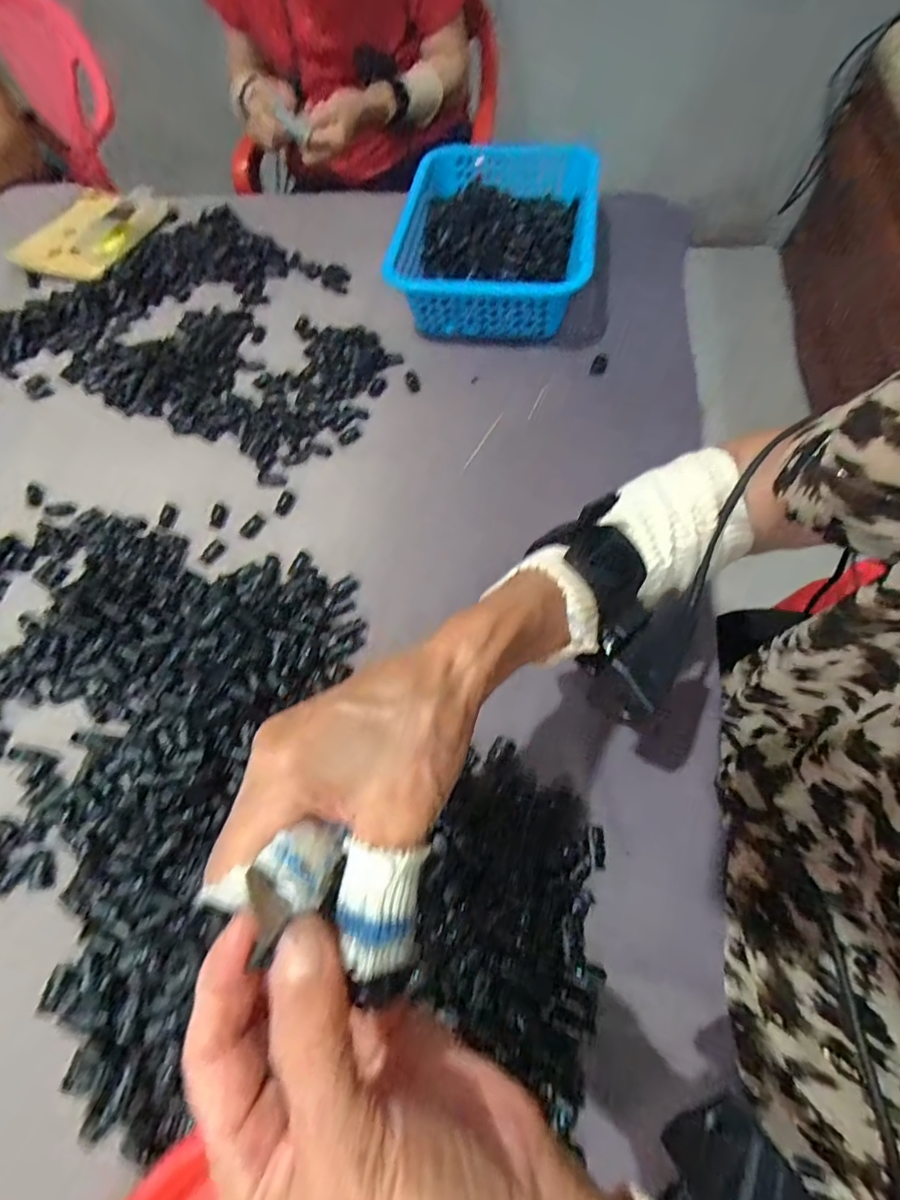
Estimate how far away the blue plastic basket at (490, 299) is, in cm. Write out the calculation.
Endpoints: (384, 255), (595, 255)
Physical size ≈ 25.0 cm
Size in pixels = 595 - 384 = 211 px
Focal length ≈ 530 px
Depth = focal length · physical size / size in pixels = 530 · 25.0 / 211 = 62.8 cm
